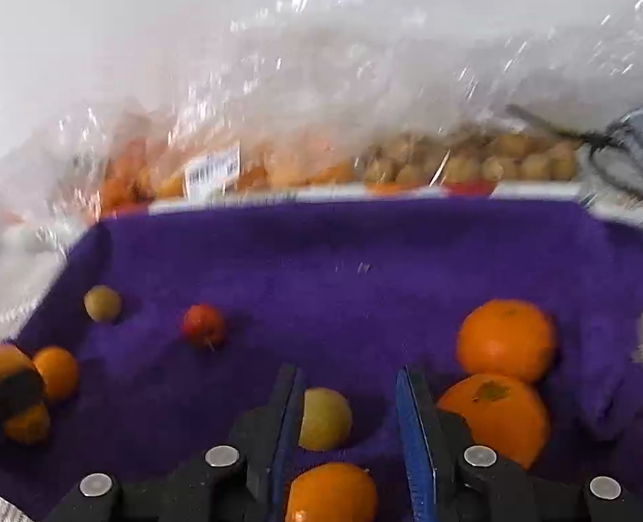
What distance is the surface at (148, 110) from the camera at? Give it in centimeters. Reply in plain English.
Roughly 37.6 cm.
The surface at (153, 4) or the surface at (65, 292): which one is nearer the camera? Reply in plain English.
Looks like the surface at (65, 292).
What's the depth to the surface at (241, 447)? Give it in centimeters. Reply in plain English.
8.2 cm, roughly.
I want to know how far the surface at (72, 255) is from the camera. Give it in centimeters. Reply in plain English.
Depth: 26.6 cm.
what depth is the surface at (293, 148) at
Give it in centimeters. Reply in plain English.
Approximately 29.6 cm.
